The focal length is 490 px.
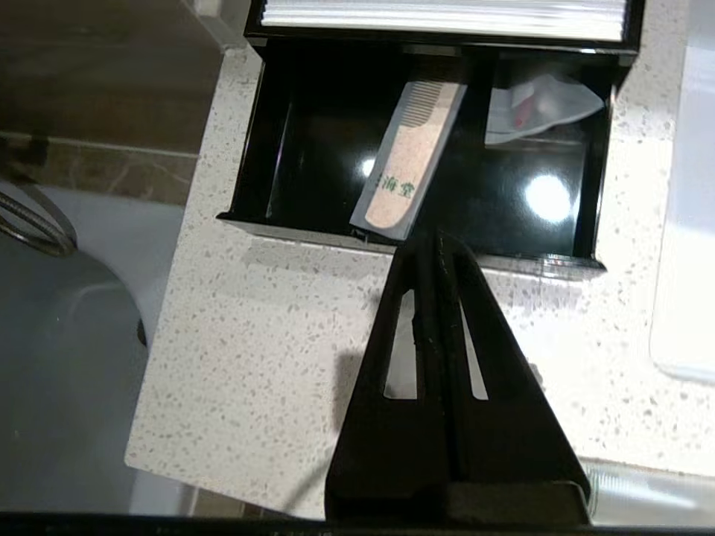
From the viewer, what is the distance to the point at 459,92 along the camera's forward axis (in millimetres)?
299

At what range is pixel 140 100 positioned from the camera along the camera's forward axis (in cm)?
52.0

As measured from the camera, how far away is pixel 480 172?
301 mm

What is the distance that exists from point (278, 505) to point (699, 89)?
0.37 m

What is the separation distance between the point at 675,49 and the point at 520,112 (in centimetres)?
11.4

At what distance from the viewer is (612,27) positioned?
23.2 cm

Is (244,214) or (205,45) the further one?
(205,45)

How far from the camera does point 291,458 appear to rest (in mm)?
309

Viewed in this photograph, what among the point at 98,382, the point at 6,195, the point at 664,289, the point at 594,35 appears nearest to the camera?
the point at 594,35

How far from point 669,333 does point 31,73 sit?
60.9 cm

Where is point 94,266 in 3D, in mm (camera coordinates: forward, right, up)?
(694, -363, 1)

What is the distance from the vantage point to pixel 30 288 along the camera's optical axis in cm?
94.6

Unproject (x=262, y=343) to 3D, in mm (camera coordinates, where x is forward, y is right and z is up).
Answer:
(327, -63, -50)

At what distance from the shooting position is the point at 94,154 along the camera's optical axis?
0.73 metres

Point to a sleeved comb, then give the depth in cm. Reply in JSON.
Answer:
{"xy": [409, 160], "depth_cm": 30.3}

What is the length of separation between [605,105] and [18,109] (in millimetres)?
702

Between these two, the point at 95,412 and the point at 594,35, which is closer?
the point at 594,35

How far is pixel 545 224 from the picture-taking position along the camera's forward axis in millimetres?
288

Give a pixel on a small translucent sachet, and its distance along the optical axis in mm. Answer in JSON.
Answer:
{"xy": [538, 104], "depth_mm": 276}
